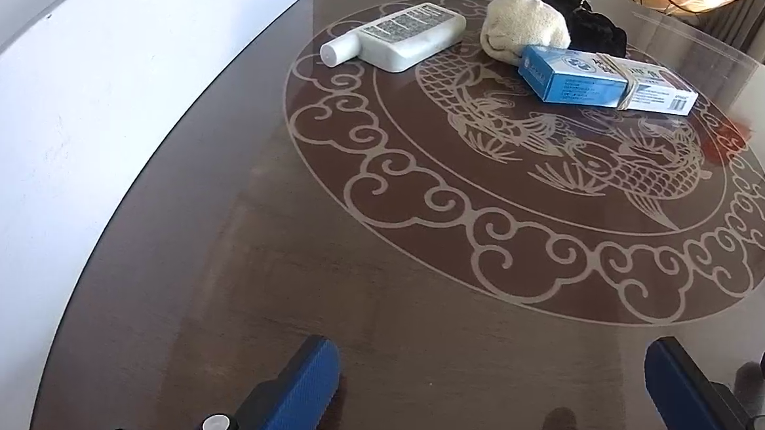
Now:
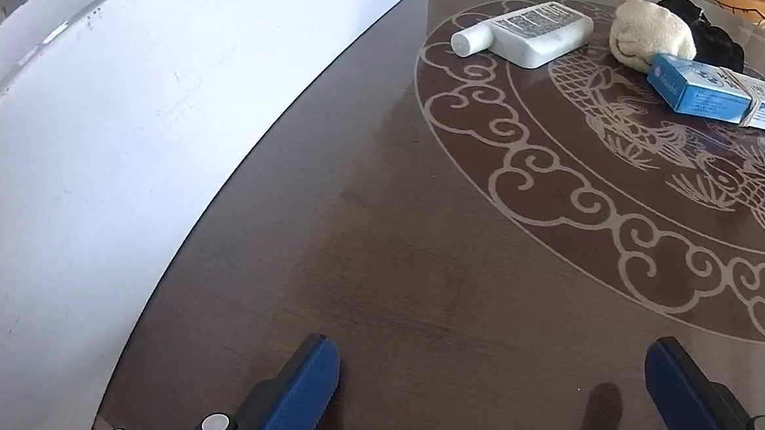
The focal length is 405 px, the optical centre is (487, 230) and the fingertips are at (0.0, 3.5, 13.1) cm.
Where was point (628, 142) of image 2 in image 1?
[491, 136]
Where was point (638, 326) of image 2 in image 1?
[494, 319]
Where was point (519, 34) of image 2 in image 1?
[385, 39]
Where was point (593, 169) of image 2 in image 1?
[450, 167]
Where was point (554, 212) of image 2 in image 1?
[407, 213]
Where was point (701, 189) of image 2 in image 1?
[568, 176]
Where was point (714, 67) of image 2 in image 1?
[590, 53]
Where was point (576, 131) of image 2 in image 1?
[436, 131]
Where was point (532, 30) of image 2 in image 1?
[400, 34]
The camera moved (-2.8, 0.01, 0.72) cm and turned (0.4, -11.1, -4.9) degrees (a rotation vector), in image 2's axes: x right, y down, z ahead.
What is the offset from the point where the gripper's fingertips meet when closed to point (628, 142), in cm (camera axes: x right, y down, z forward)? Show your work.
Match in image 1: (491, 136)
Lens distortion: too large to triangulate
Depth by eye ≈ 20.5 cm
Right of the camera ≈ 7.6 cm
Down from the camera ≈ -4.7 cm
Offset = (right, down, depth) - fingertips = (7.6, -4.7, 20.5) - (0.0, 3.5, 13.1) = (7.6, -8.2, 7.4) cm
Between the fingers? no
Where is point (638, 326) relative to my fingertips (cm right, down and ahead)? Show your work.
Match in image 1: (494, 319)
Lens distortion: too large to triangulate
Depth by eye ≈ 14.0 cm
Right of the camera ≈ 5.6 cm
Down from the camera ≈ 3.6 cm
Offset = (right, down, depth) - fingertips = (5.6, 3.6, 14.0) - (0.0, 3.5, 13.1) = (5.6, 0.1, 0.9) cm
Between the fingers? no
